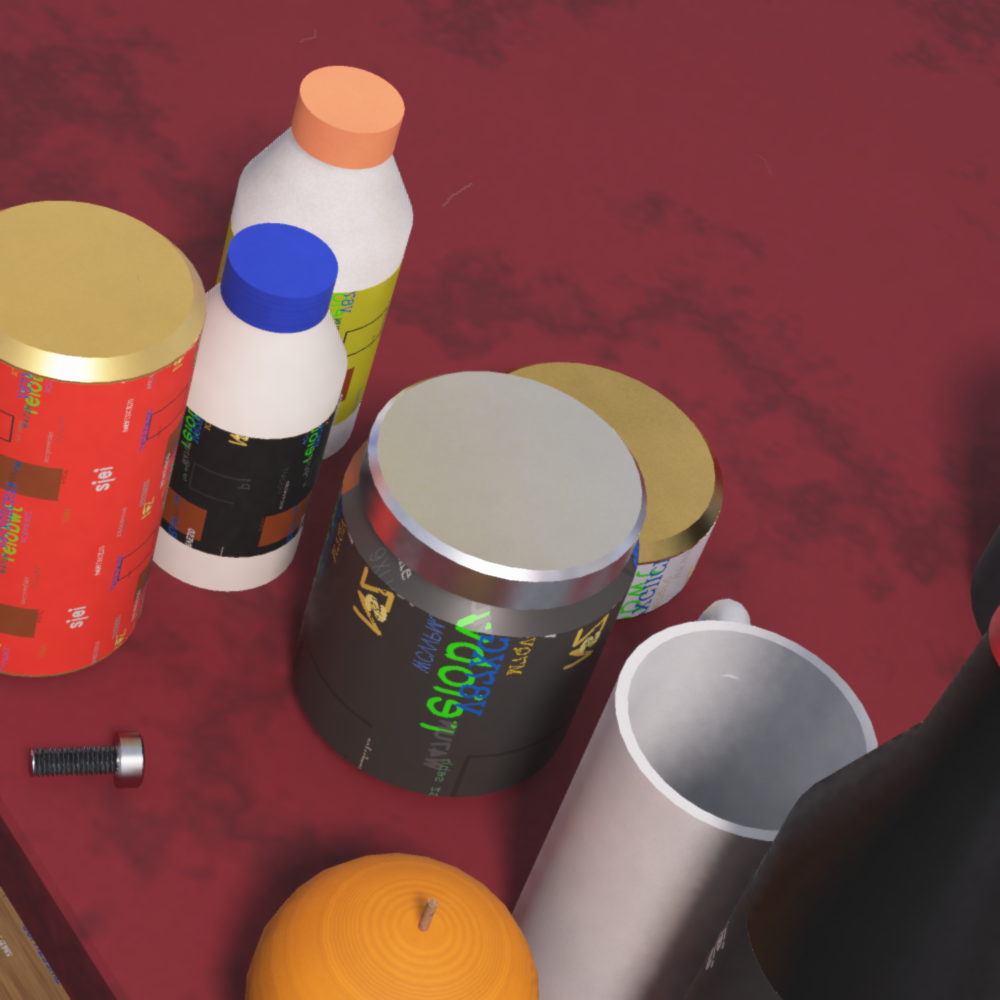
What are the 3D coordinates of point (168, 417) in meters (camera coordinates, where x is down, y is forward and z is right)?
(-0.021, 0.599, -0.084)

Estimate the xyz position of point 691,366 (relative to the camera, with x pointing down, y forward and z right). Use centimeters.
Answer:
(-4.6, 81.5, 6.6)

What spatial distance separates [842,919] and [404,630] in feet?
0.556

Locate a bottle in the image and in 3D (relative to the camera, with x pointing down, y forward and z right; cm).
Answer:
(255,413), at (-2.3, 64.0, -6.6)

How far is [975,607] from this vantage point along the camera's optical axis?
2.507ft

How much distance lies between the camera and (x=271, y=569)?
0.694m

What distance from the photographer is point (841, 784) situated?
0.490 metres

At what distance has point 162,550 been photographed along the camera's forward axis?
2.255 ft

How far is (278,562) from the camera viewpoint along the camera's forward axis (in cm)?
69.5

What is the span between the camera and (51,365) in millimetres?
567

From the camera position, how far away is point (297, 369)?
0.639 metres

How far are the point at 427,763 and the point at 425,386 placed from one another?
0.103 metres

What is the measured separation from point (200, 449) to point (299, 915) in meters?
0.153

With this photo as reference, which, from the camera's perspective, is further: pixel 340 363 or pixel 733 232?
pixel 733 232

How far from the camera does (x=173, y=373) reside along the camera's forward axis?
1.921 ft

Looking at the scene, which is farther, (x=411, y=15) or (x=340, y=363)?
(x=411, y=15)

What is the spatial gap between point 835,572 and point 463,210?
19.3 cm

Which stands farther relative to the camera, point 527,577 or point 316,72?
point 316,72

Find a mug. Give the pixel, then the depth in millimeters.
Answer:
[650, 849], 556 millimeters
